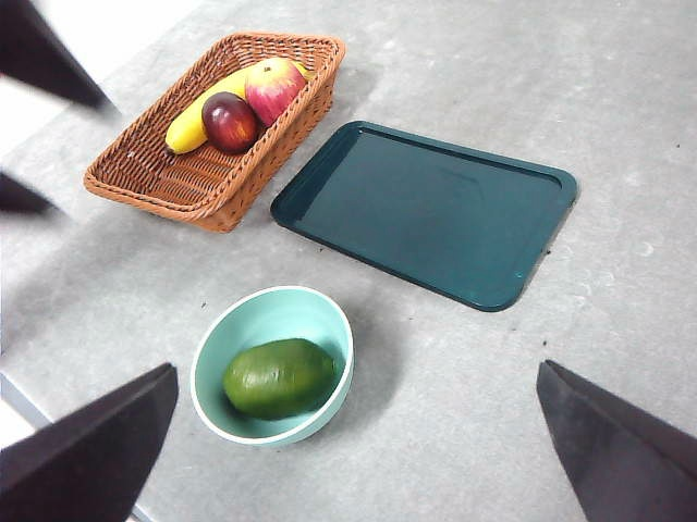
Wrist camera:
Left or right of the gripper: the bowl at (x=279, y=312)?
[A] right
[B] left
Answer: B
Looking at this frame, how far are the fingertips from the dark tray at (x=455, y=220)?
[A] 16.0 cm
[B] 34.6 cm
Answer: B
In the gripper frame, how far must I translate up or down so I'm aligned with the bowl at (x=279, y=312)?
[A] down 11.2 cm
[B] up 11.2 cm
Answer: A
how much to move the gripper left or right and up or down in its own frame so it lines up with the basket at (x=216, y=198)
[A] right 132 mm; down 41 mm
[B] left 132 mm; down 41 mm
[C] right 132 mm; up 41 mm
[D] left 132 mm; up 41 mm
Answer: B
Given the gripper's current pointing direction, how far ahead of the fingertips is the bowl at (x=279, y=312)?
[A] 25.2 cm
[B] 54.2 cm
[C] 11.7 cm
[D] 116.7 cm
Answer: A
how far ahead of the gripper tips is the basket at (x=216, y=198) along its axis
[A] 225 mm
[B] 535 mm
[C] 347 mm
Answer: C
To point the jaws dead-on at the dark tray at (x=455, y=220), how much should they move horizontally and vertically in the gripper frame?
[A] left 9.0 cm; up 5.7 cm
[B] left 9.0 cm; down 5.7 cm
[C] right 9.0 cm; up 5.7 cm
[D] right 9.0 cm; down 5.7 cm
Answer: D
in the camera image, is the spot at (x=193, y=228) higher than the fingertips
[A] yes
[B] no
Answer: A
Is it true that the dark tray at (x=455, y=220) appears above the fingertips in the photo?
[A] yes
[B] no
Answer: A
